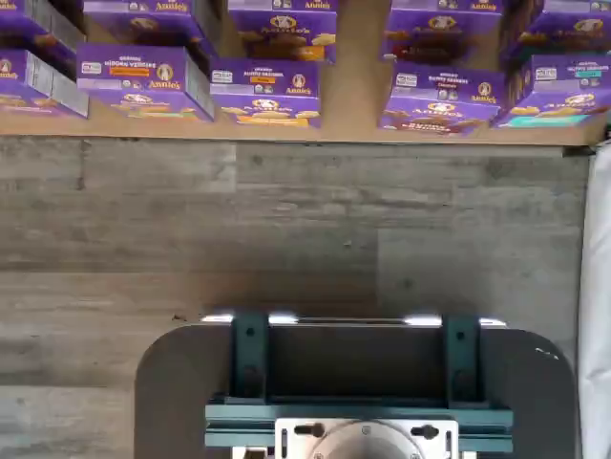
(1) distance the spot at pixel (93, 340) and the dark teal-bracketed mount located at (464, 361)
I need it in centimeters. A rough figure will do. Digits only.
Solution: 66
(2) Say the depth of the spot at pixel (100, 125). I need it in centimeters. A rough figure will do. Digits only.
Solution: 94
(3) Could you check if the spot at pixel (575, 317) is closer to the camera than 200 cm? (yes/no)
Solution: yes
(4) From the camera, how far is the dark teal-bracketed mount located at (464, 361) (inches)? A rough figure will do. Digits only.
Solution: 25
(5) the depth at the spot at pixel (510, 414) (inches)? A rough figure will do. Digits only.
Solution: 24
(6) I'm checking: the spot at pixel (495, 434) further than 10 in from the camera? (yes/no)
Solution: yes
